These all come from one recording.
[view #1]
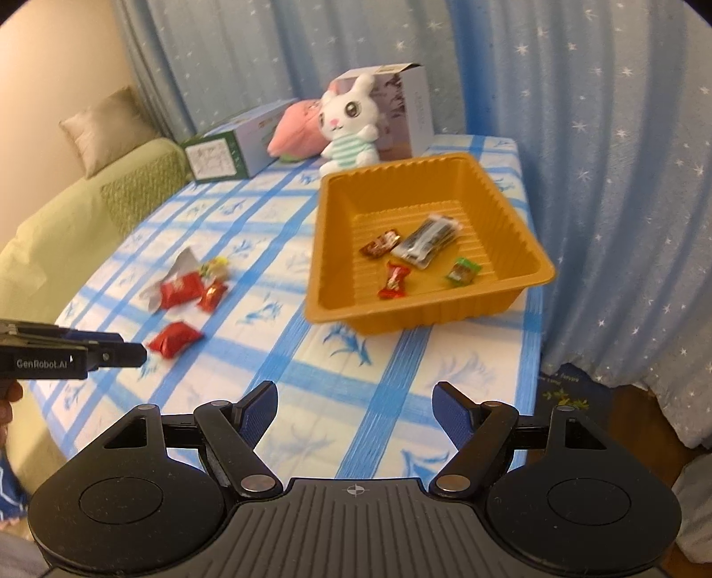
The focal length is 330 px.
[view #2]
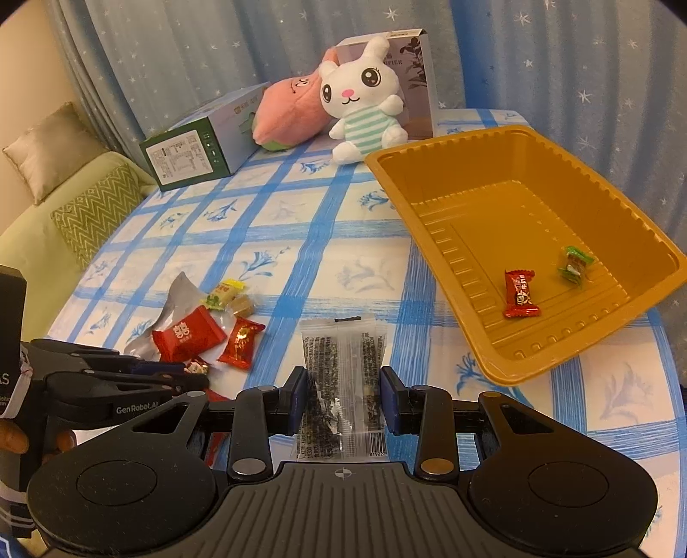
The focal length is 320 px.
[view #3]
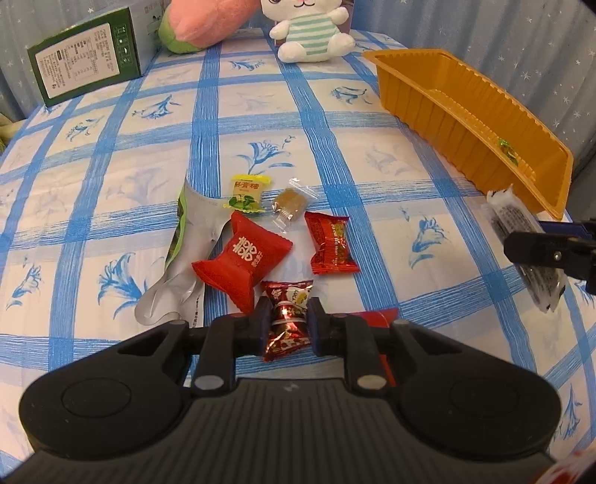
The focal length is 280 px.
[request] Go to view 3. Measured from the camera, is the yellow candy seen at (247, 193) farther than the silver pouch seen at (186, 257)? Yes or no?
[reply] Yes
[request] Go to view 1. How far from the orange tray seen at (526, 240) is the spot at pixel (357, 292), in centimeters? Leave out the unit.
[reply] 19
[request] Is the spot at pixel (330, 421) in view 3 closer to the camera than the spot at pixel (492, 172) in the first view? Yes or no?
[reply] Yes
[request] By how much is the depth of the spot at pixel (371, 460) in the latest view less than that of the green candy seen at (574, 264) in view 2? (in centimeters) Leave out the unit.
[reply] 19
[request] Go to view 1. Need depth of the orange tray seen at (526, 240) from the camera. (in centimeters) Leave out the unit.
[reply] 28
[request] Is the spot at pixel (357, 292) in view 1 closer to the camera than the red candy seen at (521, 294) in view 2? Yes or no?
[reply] No
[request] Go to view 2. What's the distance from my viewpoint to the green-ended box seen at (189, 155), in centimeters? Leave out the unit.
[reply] 52
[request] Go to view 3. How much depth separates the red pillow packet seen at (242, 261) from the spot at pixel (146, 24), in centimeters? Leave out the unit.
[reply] 16
